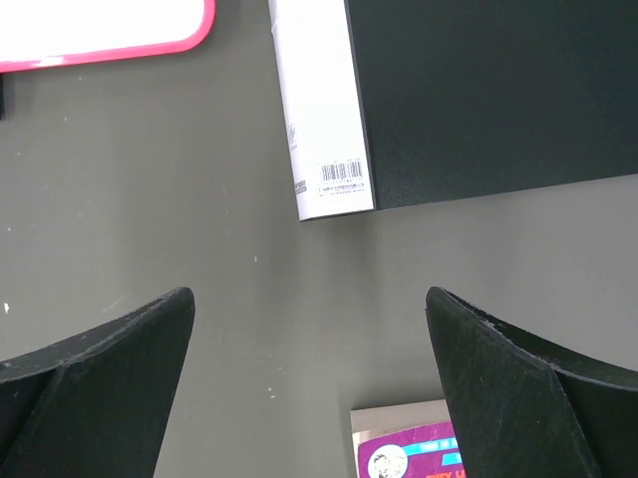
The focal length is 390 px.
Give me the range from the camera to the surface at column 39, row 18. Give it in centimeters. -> 20.5 cm.
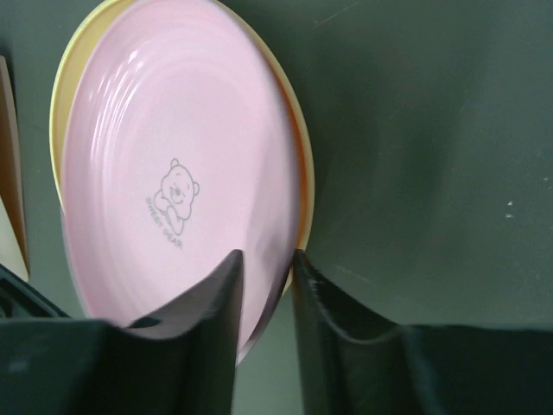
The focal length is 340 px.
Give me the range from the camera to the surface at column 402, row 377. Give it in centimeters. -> 3.4 cm.
